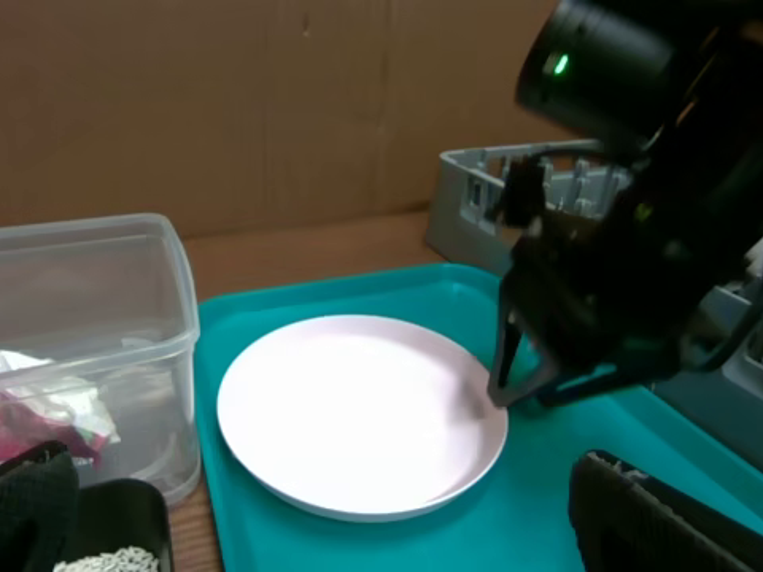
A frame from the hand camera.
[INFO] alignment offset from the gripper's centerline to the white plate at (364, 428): right by 26 millimeters, then down by 159 millimeters
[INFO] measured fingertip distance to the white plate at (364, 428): 251 millimeters
